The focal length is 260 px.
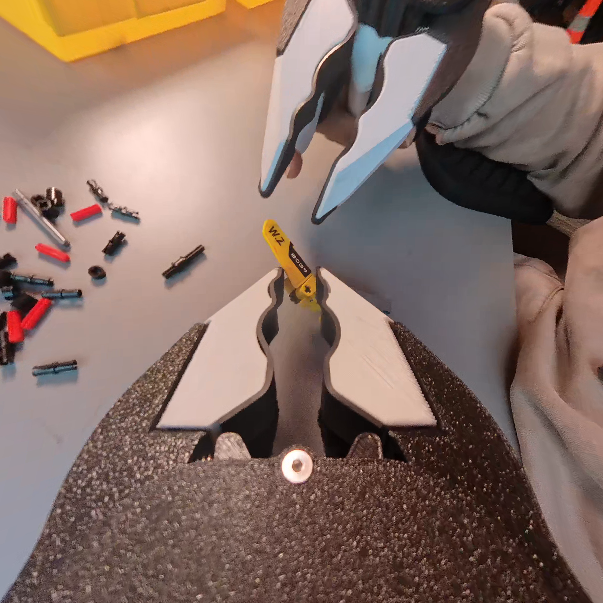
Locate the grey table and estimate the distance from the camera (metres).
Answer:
(180, 126), 0.212 metres

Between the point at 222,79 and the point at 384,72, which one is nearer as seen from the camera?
the point at 384,72

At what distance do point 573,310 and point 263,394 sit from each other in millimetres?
245

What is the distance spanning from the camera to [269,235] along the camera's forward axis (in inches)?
5.67

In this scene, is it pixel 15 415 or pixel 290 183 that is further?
pixel 290 183

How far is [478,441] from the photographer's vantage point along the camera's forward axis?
60 mm

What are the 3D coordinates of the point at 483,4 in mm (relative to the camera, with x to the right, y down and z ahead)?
(88, -144, 125)

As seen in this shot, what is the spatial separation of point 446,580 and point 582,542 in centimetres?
20.2

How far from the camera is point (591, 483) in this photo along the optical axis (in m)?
0.15

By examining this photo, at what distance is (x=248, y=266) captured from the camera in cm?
18.3

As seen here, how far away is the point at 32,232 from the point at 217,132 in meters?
0.15

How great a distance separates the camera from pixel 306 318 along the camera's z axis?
0.18 m

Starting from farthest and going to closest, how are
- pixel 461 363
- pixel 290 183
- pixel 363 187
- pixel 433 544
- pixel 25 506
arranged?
1. pixel 363 187
2. pixel 290 183
3. pixel 461 363
4. pixel 25 506
5. pixel 433 544

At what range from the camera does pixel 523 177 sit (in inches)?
11.43

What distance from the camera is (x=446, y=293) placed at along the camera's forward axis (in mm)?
223

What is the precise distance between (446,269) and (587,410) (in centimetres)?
12.9

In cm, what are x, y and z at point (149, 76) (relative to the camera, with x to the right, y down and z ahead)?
(-12.8, -19.0, 22.3)

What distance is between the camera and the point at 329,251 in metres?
0.21
